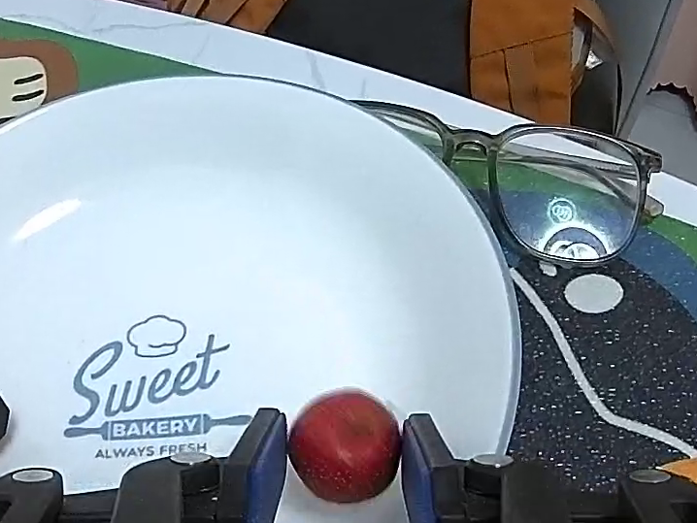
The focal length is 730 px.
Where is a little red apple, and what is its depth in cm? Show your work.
Location: (347, 446)
Opposite edges: (305, 405), (388, 487)
Span in the image = √((388 − 305)² + (487 − 405)²) = 117 px
True span ≈ 2.3 cm
Depth = focal length × true span / span in the image = 730 × 2.3 / 117 = 14.4 cm
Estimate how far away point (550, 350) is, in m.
0.221
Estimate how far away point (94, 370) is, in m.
0.215
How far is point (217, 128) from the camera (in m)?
0.247
